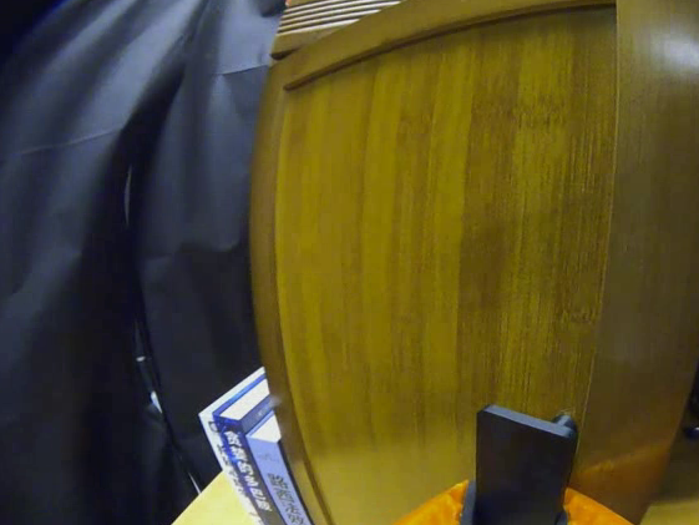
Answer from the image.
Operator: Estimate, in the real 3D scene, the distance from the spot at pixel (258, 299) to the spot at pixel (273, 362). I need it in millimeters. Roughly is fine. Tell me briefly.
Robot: About 50 mm, straight-line.
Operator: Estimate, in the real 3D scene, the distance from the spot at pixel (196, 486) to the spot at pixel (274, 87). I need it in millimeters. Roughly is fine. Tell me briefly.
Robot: About 817 mm, straight-line.
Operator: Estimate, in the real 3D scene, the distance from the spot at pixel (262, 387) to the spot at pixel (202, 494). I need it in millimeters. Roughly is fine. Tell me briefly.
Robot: About 323 mm, straight-line.
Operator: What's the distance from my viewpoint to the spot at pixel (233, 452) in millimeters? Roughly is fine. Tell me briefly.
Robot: About 347 mm from the camera.
